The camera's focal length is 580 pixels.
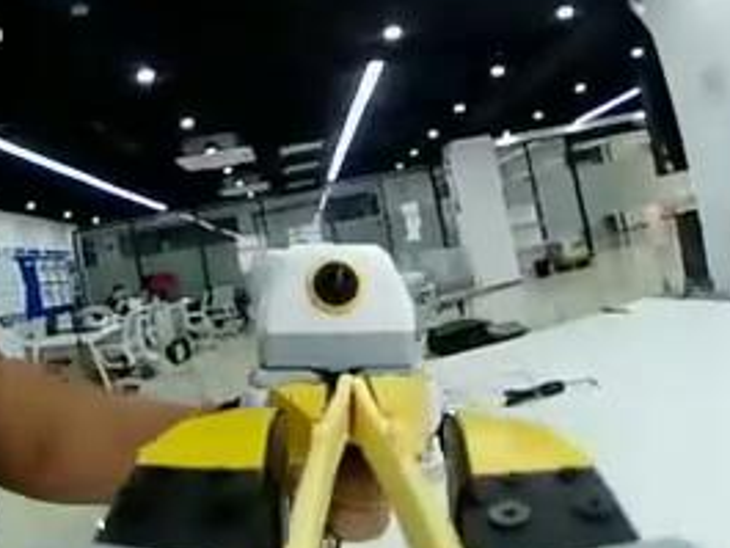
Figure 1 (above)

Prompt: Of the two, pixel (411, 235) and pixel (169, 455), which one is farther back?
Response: The more distant is pixel (411, 235).

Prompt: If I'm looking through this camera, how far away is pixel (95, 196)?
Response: 5.26 meters.

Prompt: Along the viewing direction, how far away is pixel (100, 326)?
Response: Its depth is about 5.14 meters.

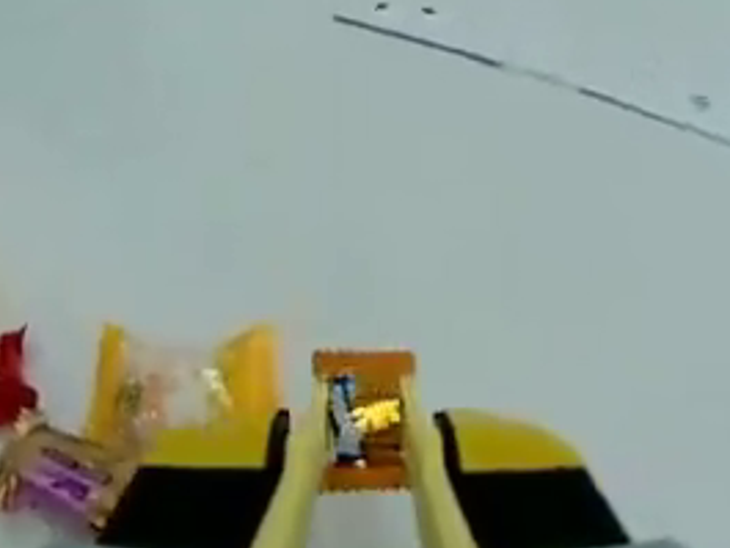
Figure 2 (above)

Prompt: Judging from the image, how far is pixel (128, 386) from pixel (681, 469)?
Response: roughly 0.20 meters

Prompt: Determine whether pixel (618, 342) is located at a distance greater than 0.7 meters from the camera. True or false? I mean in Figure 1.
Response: True

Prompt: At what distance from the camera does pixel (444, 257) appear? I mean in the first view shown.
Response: Depth: 5.39 meters.

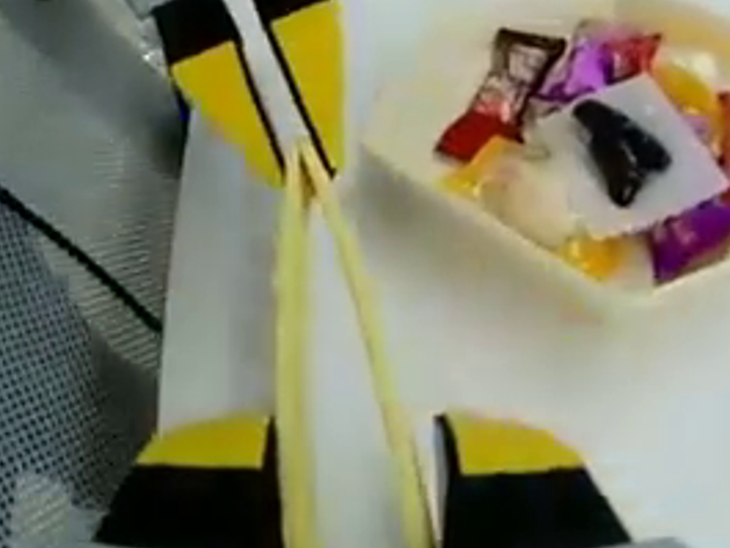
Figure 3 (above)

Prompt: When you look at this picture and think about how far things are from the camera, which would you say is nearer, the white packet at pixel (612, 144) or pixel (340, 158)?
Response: Pixel (340, 158), I think.

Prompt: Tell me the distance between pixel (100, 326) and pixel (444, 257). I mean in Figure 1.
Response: I get 3.34 meters.

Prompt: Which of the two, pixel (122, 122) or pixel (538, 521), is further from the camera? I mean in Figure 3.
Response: Pixel (122, 122) is the farther one.

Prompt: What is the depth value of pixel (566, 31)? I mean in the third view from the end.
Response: 4.12 meters from the camera.

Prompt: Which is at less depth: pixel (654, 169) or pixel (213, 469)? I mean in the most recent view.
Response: Looks like pixel (213, 469).

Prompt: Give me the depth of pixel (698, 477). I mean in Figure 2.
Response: Roughly 0.18 meters from the viewpoint.

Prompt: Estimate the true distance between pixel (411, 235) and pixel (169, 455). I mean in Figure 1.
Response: My estimate is 5.30 meters.

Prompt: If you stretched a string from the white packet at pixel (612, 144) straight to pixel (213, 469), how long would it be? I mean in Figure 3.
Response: Roughly 0.17 meters in a straight line.

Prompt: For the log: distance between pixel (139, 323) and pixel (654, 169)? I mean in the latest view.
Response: 0.21 meters or so.

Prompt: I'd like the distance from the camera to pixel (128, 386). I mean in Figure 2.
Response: 0.19 meters, roughly.

